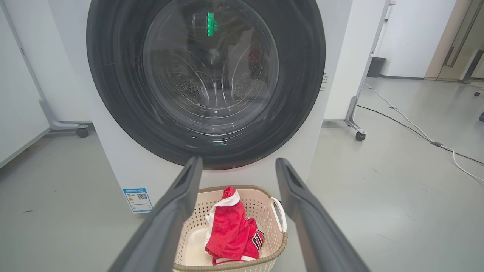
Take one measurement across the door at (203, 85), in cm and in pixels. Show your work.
Physical size ~ 46.5 cm
Edges: (95, 85), (320, 85)
Size in the image = 320 - 95 = 225 px
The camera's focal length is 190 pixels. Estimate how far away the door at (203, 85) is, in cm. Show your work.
Distance from the camera = focal length * physical size / size in the image = 190 * 46.5 / 225 = 39.3 cm
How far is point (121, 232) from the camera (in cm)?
56.8
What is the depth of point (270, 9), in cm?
32.7
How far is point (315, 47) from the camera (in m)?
0.355
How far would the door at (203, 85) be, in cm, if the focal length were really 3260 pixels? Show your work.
Distance from the camera = focal length * physical size / size in the image = 3260 * 46.5 / 225 = 673.7 cm
